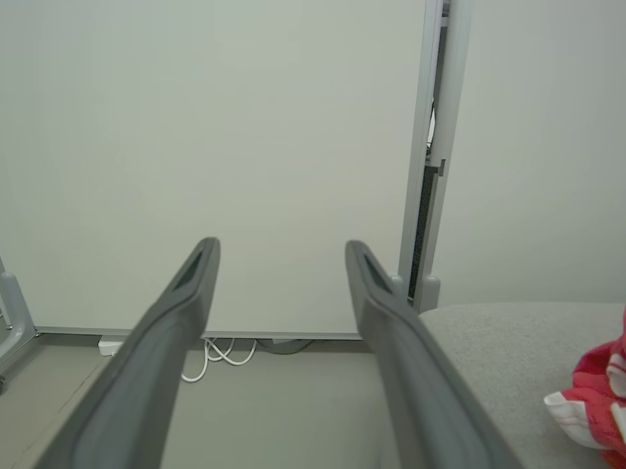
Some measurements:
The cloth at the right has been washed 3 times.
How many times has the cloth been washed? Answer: 3 times
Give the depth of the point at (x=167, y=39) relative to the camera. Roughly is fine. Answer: Depth: 545 millimetres.
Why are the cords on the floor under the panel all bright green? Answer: They aren't green; they're white and dark.
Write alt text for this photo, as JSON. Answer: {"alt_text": "Two grey gripper fingers in front of pale panels, with a grey floor below and red and white fabric on a speckled grey surface at the right."}
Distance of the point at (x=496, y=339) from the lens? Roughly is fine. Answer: The camera is 376 millimetres from the point at (x=496, y=339).
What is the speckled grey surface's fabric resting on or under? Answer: The fabric is on top of the surface.
